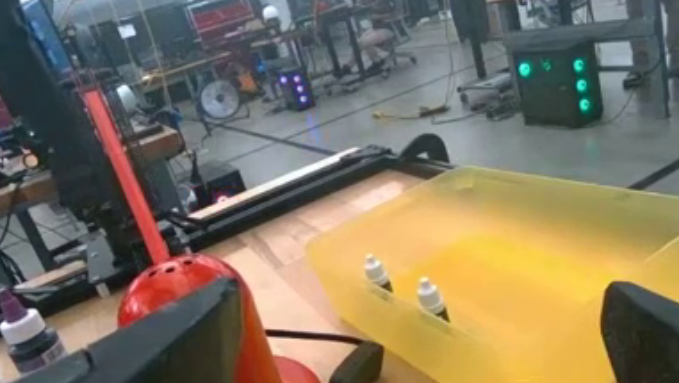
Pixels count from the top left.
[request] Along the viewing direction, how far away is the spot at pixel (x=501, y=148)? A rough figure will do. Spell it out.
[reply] three hundred twenty-three centimetres
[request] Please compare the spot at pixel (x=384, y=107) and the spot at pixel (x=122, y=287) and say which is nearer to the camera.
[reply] the spot at pixel (x=122, y=287)
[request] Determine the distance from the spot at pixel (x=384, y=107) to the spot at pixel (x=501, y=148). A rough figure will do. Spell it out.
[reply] one hundred eighteen centimetres
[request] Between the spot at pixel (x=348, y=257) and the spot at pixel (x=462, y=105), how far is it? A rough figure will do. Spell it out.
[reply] three hundred sixty-three centimetres
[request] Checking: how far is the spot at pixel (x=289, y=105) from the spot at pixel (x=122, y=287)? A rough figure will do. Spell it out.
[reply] three hundred ninety-two centimetres
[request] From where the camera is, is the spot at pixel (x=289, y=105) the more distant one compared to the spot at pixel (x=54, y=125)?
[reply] yes
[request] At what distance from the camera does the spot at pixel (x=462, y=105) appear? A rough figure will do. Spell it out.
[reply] three hundred ninety-seven centimetres
